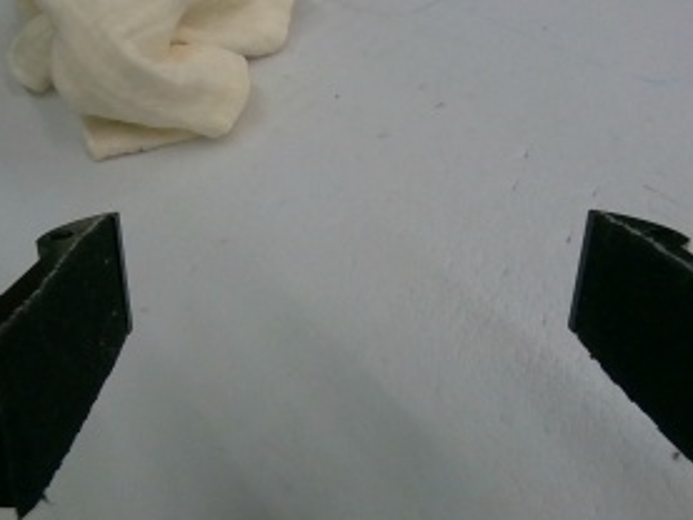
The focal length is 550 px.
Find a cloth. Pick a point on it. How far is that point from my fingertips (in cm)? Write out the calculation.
Where the fingertips would meet: at (335, 251), depth ≈ 11.2 cm
Cloth: at (153, 1), depth ≈ 20.3 cm
Forward = object depth − fingertip depth = 20.3 − 11.2 = 9.1 cm
Right of the fingertips ≈ -6.1 cm
Down from the fingertips ≈ -8.8 cm
Straight-line distance = √(forward² + right² + down²) = √(9.1² + (-6.1)² + (-8.8)²) = 14.1 cm
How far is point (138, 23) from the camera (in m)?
0.199
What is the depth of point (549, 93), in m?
0.235
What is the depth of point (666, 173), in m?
0.201
